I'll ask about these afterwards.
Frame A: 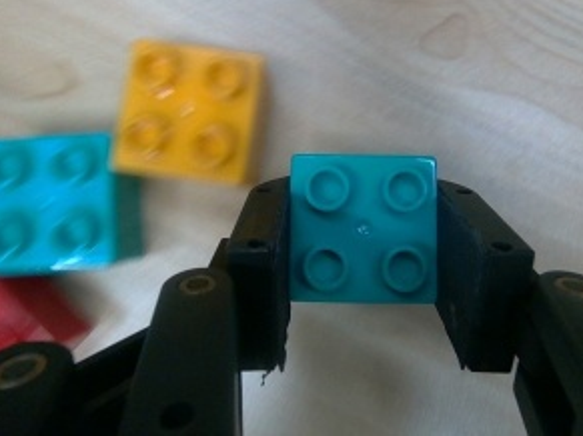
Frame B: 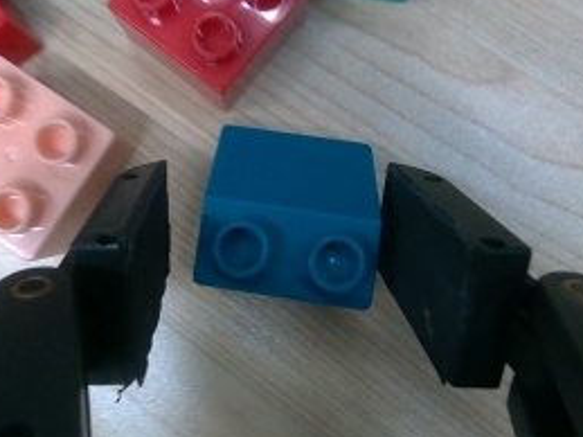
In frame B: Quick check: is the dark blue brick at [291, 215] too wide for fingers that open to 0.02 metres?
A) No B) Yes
B)
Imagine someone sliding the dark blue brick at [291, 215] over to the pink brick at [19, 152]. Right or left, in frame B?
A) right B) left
B)
